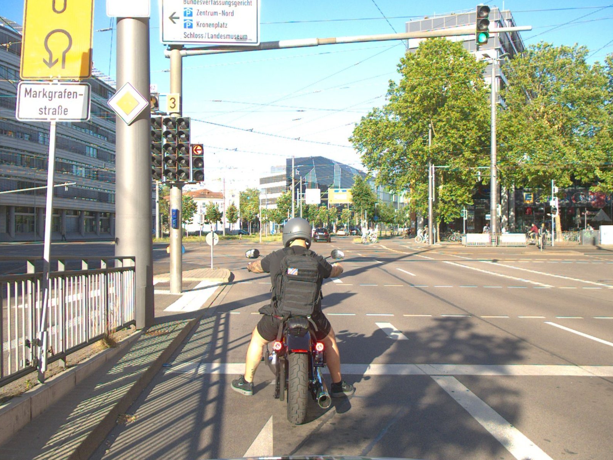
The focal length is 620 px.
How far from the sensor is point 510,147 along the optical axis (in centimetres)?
6443

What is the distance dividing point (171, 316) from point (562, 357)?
588 cm

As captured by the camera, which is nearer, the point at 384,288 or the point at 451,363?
the point at 451,363

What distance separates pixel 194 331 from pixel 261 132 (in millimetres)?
23532

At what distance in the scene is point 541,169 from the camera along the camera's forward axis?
2376 inches

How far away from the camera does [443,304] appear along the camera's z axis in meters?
12.8

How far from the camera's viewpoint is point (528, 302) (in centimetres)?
1354

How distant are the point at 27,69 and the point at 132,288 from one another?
372 centimetres

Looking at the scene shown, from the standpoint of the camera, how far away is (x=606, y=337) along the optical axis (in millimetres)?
9153

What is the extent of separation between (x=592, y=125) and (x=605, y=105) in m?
8.04

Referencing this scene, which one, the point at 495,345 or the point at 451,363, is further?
the point at 495,345

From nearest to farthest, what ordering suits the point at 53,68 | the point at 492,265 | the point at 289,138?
the point at 53,68, the point at 492,265, the point at 289,138

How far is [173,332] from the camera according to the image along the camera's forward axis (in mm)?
8278

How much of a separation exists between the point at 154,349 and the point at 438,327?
460 centimetres

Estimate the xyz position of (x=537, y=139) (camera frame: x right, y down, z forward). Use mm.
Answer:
(23056, -8594, 62380)

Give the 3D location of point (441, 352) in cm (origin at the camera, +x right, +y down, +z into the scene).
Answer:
(172, 148, 790)

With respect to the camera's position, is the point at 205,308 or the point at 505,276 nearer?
the point at 205,308

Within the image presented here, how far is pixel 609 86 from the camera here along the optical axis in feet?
230

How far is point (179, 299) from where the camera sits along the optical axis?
41.3 ft

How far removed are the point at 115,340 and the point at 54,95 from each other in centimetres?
287

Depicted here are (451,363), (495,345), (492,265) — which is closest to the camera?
(451,363)

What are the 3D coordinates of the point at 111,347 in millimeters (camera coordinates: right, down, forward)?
(-2156, 1239, 6793)

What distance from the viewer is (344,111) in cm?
2371
